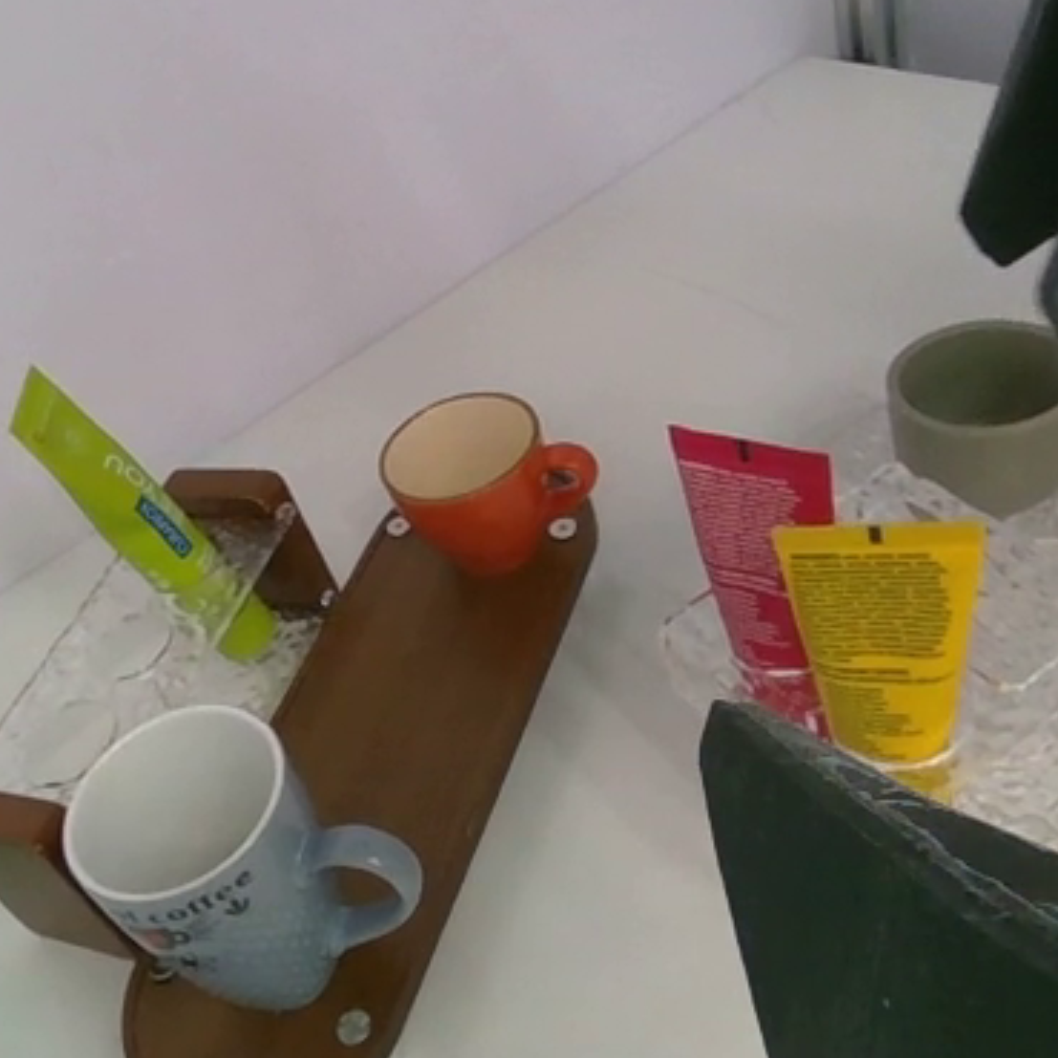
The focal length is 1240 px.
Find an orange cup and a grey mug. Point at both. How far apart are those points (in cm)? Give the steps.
Orange cup: pixel (485, 485), depth ≈ 45.7 cm
Grey mug: pixel (993, 391), depth ≈ 46.9 cm
Difference in the image plane ≈ 20.0 cm
Depth difference = 46.9 - 45.7 = 1.2 cm
Straight-line distance = sqrt(difference in the image plane^2 + depth difference^2) = sqrt(20.0^2 + 1.2^2) = 20.0 cm
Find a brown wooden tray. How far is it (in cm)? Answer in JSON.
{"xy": [402, 715], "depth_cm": 47.2}
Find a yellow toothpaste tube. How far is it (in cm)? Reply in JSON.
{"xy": [156, 540], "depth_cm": 49.0}
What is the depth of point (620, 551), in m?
0.528
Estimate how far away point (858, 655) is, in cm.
31.1
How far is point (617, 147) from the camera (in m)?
0.742
